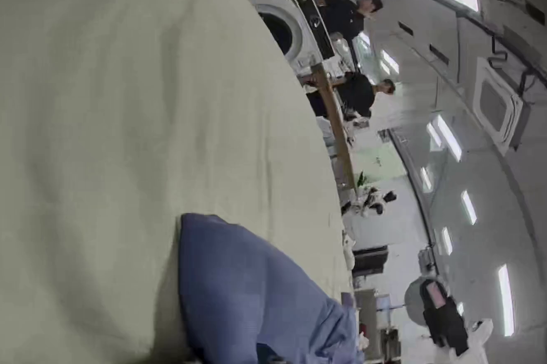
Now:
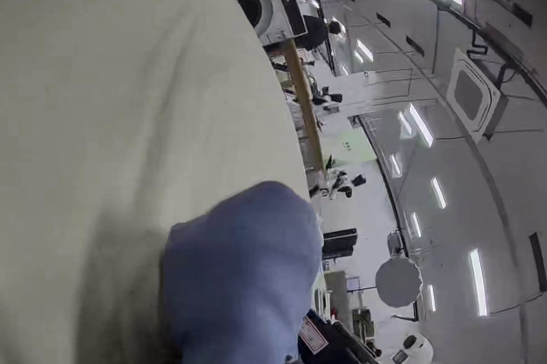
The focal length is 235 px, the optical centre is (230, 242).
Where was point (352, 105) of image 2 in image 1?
[381, 118]
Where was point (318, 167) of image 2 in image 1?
[350, 184]
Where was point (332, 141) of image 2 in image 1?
[363, 157]
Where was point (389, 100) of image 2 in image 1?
[417, 112]
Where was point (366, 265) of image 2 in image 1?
[396, 282]
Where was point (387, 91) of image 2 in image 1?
[415, 102]
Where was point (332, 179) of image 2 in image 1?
[364, 196]
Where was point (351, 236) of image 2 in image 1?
[382, 253]
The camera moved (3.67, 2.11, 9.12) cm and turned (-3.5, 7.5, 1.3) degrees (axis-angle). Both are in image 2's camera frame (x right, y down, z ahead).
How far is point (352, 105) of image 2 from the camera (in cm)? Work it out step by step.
In image 1: (381, 118)
Lens distortion: too large to triangulate
Depth ≈ 555.8 cm
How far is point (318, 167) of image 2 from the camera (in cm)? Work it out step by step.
In image 1: (350, 184)
Lens distortion: too large to triangulate
Depth ≈ 240.6 cm
